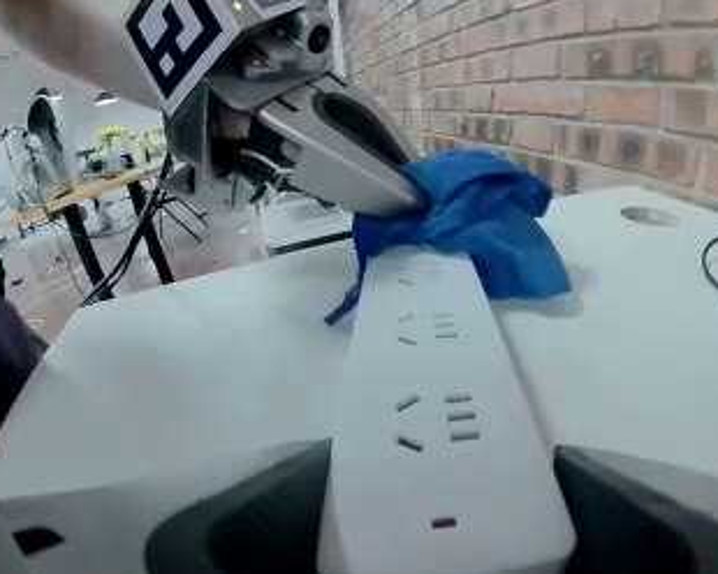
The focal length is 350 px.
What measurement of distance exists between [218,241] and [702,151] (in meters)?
2.897

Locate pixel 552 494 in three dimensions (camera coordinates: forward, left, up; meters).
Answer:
(0.069, -0.044, -0.051)

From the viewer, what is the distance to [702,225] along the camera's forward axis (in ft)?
0.722

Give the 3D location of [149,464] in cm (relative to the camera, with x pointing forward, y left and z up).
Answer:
(13.2, 8.8, -7.1)

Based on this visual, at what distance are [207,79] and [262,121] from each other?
0.032 m

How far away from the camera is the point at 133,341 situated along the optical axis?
0.215 metres

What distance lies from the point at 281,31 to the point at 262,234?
2003 mm

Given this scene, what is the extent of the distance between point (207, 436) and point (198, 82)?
15.3 centimetres

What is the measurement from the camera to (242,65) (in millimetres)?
160

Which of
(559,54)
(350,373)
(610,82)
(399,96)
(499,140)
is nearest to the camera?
(350,373)

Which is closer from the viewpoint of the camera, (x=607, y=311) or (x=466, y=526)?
(x=466, y=526)

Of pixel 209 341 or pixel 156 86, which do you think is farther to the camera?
pixel 209 341

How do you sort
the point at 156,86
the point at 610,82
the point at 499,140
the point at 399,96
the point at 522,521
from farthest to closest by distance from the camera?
the point at 399,96
the point at 499,140
the point at 610,82
the point at 156,86
the point at 522,521

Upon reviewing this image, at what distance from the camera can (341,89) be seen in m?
0.209

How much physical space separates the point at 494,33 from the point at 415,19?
401 mm

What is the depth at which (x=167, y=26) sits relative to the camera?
135 millimetres

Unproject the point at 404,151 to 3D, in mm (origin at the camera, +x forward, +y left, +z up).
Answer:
(209, -26, 85)

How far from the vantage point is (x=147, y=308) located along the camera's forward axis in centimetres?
25.2

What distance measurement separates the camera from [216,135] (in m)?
0.176

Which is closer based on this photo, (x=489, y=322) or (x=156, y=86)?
(x=489, y=322)

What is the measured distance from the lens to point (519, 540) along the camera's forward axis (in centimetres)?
6.2

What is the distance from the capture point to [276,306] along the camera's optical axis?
0.223m

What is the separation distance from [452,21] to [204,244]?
2.553 meters
